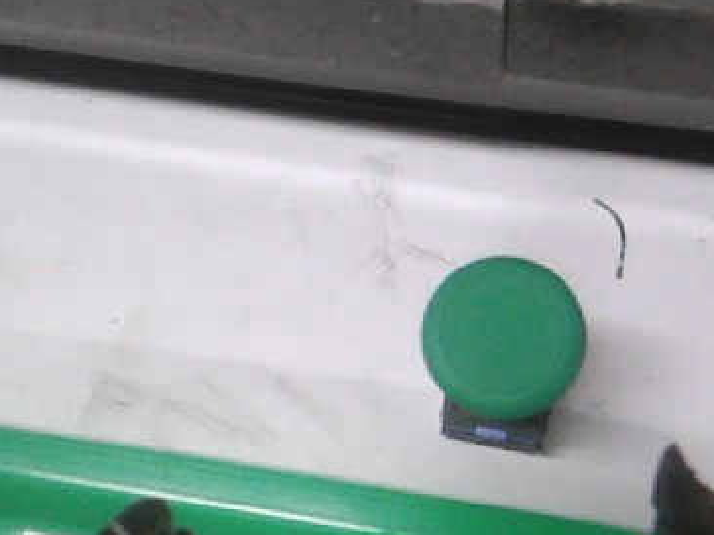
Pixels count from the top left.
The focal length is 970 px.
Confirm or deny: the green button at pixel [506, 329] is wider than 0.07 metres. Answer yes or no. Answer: no
